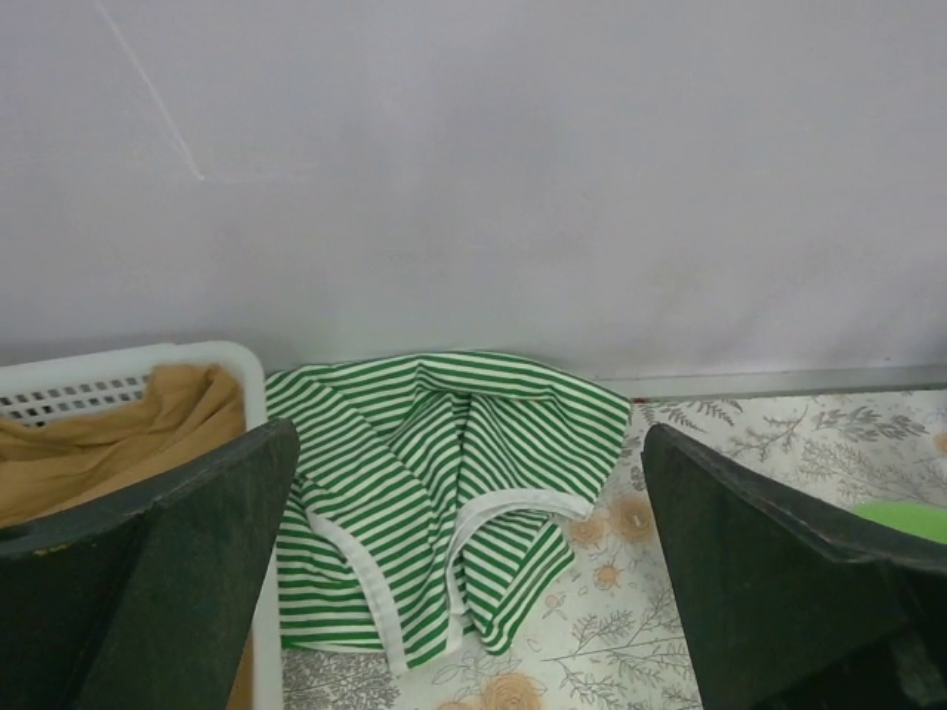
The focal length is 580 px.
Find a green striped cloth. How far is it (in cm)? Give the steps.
Position in the image: (446, 490)
Opposite edges: (444, 354), (462, 634)
Size in pixels = √((462 − 444)² + (634 − 354)²) = 281 px
Actual size ≈ 21.8 cm
Distance = focal length × actual size / size in pixels = 580 × 21.8 / 281 = 45.0 cm
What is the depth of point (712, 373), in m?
0.561
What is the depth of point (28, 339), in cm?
43.5
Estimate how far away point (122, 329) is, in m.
0.436
